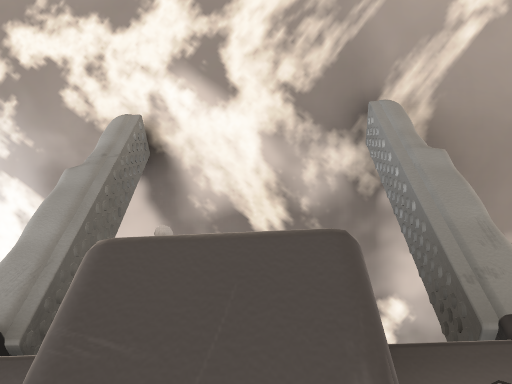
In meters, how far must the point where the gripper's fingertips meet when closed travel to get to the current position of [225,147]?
0.014

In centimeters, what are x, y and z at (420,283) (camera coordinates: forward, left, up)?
(17.2, -6.3, -3.5)

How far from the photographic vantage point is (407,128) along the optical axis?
0.140m

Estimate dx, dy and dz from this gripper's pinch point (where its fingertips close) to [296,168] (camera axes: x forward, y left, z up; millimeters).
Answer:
(5, -16, -15)

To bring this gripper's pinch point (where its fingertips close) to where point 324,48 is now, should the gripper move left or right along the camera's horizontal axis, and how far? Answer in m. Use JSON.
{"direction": "right", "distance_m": 0.026}

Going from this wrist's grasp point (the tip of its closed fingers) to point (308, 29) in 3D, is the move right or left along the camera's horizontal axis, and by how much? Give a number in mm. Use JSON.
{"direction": "right", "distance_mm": 20}

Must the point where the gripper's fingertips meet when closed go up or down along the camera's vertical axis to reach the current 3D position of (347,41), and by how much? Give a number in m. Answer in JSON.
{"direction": "up", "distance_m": 0.032}

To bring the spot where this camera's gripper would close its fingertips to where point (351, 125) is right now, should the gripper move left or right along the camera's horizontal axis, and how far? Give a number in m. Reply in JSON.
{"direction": "right", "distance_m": 0.036}

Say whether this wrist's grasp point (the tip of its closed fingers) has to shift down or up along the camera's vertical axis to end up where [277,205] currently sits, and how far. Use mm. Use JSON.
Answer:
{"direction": "down", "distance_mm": 29}

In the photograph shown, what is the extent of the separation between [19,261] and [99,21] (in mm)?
108

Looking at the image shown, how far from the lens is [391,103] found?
0.155 meters

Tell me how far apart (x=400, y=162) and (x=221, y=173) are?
0.236 feet

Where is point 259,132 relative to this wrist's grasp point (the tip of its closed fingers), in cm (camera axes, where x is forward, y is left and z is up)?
(0.4, -0.2, -0.1)

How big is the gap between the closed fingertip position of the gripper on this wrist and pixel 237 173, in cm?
1.9

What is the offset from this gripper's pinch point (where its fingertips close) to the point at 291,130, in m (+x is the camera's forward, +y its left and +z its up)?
(0.004, -0.014, 0.000)

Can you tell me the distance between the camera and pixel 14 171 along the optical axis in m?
0.177

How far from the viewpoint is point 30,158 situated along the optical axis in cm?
17.6

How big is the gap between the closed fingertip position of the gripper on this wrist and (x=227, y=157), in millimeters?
16

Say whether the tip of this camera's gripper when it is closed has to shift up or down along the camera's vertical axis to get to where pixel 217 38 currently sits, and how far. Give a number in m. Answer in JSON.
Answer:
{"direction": "up", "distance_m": 0.034}

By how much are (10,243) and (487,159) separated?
0.609ft
